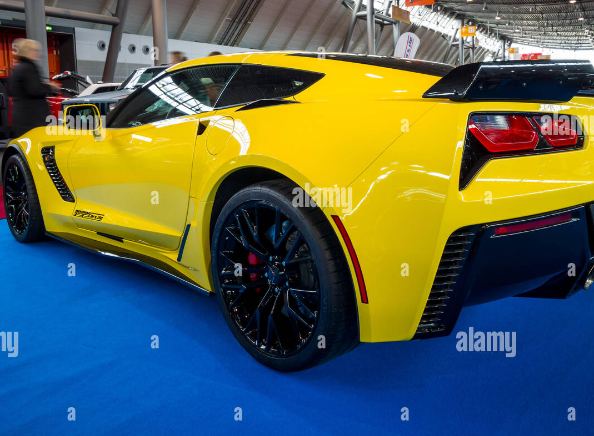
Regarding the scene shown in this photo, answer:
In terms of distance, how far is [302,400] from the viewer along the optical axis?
69.2 inches

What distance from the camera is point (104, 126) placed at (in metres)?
2.92

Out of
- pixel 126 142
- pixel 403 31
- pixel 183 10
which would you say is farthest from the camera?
pixel 403 31

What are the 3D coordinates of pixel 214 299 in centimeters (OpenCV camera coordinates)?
(-43, 44, 274)

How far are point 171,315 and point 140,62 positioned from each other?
59.5 feet

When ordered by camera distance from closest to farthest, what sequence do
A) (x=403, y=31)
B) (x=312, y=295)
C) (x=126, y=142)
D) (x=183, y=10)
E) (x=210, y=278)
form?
(x=312, y=295) < (x=210, y=278) < (x=126, y=142) < (x=183, y=10) < (x=403, y=31)

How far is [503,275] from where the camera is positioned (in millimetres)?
1529

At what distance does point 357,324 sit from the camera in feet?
5.56

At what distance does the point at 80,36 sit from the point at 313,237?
1782 cm

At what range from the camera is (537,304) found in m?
2.46

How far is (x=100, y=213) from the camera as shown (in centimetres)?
286

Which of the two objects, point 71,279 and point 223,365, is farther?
point 71,279

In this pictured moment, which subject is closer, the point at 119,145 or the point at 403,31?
the point at 119,145

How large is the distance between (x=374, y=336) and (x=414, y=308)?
160mm

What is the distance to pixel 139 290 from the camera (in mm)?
2874

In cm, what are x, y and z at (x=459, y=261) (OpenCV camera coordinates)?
(47, 13, 147)

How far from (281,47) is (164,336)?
2476 centimetres

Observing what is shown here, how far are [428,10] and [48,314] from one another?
3492 cm

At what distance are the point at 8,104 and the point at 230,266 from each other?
753 cm

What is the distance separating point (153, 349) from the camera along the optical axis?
7.17ft

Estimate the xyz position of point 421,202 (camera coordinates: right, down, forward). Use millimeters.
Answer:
(354, -43, 1444)

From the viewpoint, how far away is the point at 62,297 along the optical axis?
9.21ft

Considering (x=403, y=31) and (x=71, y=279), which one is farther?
(x=403, y=31)
